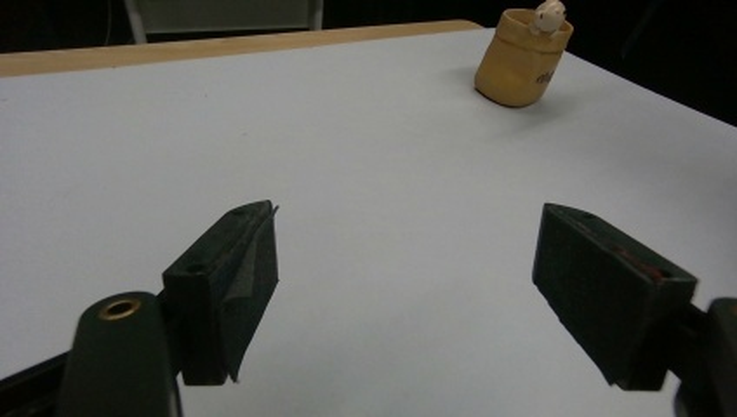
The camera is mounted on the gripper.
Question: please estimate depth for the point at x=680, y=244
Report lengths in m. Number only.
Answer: 0.279

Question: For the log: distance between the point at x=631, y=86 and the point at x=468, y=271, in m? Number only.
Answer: 0.463

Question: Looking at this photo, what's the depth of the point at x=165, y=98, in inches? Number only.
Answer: 12.4

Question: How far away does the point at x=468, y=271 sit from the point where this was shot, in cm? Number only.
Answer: 22.7

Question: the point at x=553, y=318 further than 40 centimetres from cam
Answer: Nope

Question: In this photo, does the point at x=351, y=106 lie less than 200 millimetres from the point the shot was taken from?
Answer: Nope

